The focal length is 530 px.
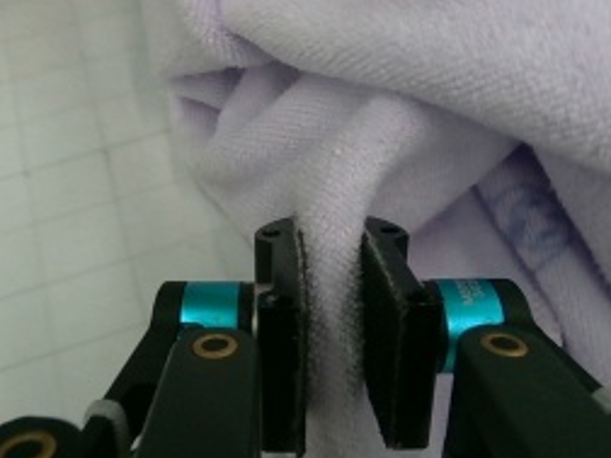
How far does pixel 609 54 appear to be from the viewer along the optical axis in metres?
0.09

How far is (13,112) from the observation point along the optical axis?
16.5 cm

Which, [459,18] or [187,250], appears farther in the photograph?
[187,250]

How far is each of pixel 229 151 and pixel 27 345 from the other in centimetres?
7.2

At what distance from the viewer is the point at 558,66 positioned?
0.09 m

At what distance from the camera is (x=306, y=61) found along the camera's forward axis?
108mm

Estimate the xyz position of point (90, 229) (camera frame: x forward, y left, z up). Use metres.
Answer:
(0.146, 0.061, 0.000)

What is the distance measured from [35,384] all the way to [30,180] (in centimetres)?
6.2

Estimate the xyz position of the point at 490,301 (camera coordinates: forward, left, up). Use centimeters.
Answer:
(8.2, -2.8, -1.1)

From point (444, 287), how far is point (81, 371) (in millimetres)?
92

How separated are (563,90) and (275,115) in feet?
0.19

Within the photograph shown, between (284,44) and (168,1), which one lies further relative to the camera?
(168,1)

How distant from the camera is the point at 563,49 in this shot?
0.09 m

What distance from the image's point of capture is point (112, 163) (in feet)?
0.51

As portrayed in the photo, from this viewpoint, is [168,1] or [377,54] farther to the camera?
[168,1]

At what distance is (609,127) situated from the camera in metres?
0.09

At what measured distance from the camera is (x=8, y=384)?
125 millimetres
